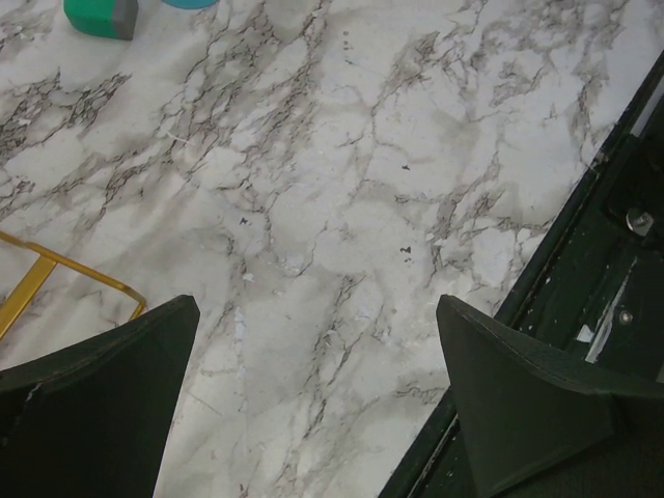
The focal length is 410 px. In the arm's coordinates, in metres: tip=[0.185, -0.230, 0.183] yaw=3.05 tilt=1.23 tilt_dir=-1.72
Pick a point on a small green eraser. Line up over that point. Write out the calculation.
Small green eraser: at (98, 18)
Where the gripper would land: (291, 355)
Offset right in the picture ≈ -0.177 m
Offset up in the picture ≈ 0.274 m
Picture right, in the arm's axes = (cos(yaw), sin(yaw)) = (cos(3.05), sin(3.05)) = (-0.996, 0.091)
Picture up, in the arm's axes = (-sin(yaw), cos(yaw)) = (-0.091, -0.996)
Move = offset right × picture right + offset up × picture up = -0.177 × (-0.996, 0.091) + 0.274 × (-0.091, -0.996) = (0.151, -0.289) m
Target = tip + move = (0.185, -0.230) + (0.151, -0.289) = (0.336, -0.519) m
Distance to move = √(0.151² + (-0.289)²) = 0.326 m
Lined up before moving (within 0.02 m)? 0.326 ≥ 0.02, so no
